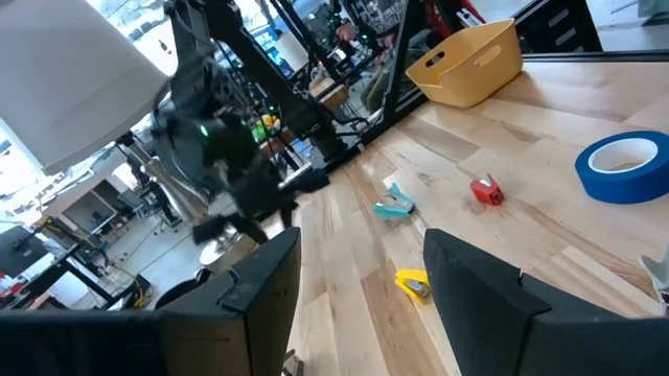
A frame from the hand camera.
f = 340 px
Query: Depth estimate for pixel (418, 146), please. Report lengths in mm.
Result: approximately 613 mm
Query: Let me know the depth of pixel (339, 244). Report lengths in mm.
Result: approximately 489 mm
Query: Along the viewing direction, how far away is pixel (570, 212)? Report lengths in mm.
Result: approximately 292 mm
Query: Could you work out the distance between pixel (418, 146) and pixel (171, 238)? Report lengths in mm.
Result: approximately 4152 mm
